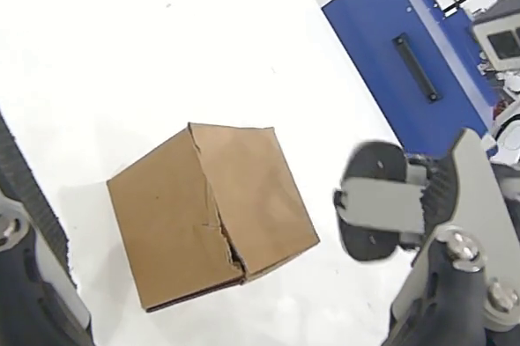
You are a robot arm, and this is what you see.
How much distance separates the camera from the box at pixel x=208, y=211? Roughly 21.5 centimetres.
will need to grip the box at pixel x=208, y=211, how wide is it Roughly 10.8 centimetres.
